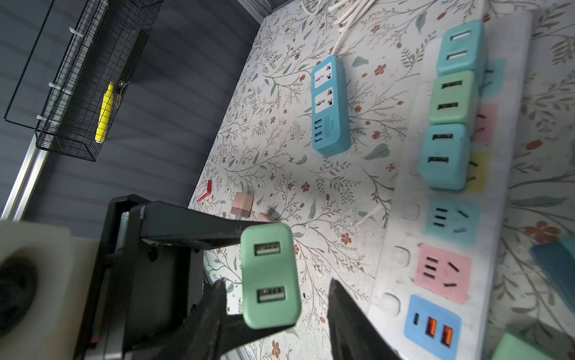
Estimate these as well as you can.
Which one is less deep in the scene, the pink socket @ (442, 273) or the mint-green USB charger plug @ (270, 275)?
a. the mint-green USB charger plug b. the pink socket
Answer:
a
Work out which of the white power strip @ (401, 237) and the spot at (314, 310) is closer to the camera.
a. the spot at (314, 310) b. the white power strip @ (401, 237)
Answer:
b
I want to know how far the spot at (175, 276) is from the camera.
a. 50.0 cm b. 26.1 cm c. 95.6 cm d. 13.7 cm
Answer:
d
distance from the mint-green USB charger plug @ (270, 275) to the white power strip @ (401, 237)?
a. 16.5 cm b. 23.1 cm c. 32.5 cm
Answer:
a
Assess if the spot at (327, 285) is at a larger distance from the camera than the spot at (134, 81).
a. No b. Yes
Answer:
a
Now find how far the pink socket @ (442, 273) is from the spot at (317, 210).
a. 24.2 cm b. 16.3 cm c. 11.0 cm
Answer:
b
